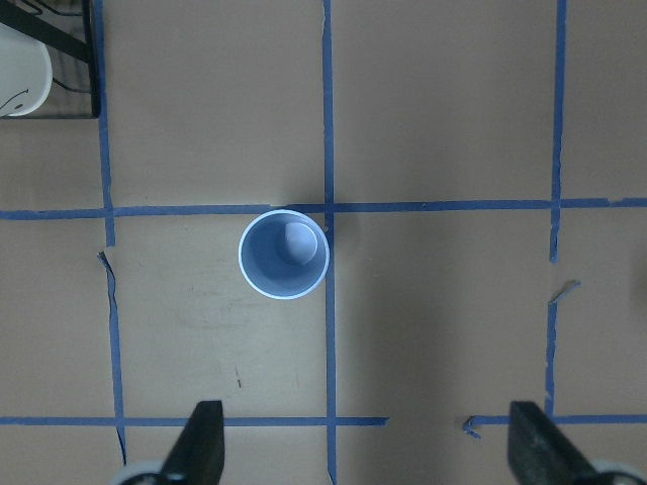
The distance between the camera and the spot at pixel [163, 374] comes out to 0.524 metres.
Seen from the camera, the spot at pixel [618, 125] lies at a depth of 0.486 metres.
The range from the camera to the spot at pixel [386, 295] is 0.510 metres.
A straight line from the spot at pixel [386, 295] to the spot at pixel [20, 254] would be 0.405 metres long.
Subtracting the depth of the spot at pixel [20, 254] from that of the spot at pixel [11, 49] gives -0.076 metres.
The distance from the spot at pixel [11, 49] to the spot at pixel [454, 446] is 0.606 metres.
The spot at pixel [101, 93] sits 0.497 metres from the camera.
